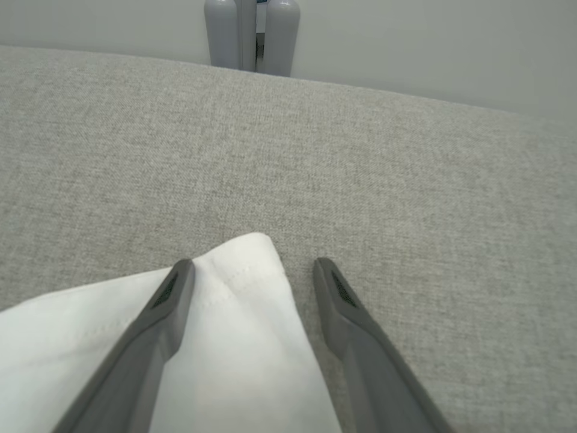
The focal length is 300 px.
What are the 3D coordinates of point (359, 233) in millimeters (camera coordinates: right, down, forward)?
(31, 7, 138)

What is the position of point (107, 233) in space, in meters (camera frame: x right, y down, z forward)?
(-0.074, 0.007, 0.112)

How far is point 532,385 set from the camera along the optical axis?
124mm

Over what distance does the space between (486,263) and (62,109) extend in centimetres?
21.7

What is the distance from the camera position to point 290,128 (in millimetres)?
160

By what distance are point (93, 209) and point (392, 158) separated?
14.7 centimetres

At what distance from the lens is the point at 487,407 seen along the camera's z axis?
4.58 inches

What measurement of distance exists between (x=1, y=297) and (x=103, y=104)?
10.0 cm

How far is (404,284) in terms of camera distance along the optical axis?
0.131 meters

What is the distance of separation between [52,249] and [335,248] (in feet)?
0.380

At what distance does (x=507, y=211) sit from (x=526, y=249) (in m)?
0.020

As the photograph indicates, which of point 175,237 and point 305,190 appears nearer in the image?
point 175,237

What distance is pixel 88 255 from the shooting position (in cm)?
10.7

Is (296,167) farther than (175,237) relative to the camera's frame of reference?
Yes

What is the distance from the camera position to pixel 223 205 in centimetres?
13.0

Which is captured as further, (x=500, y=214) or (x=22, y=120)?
(x=500, y=214)

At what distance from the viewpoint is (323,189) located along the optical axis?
145 mm

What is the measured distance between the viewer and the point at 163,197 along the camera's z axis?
4.93 inches

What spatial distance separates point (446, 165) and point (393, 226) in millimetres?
54

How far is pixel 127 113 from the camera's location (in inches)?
5.51

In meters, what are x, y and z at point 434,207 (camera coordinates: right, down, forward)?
(0.070, -0.004, 0.154)
